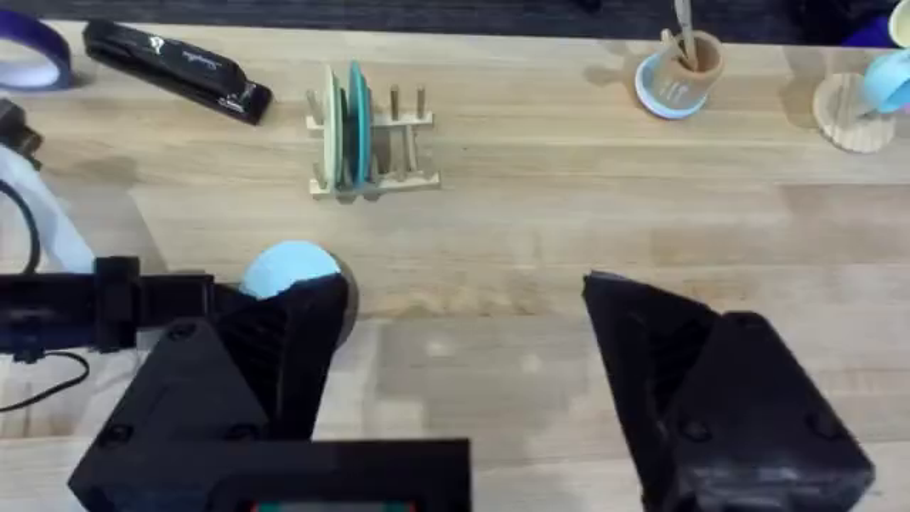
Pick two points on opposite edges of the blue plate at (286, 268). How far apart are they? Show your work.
Physical span ≈ 8.1 cm
Edge pixels: (242, 281), (327, 251)
Span in the image = sqrt((327 - 242)^2 + (281 - 251)^2) = 90 px
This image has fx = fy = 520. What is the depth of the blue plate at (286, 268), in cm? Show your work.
Depth = focal length * physical span / span in the image = 520 * 8.1 / 90 = 46.8 cm
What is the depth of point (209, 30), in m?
0.55
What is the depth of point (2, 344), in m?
0.34
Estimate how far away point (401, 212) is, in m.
0.52
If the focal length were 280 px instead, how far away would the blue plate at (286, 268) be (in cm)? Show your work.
Depth = focal length * physical span / span in the image = 280 * 8.1 / 90 = 25.2 cm
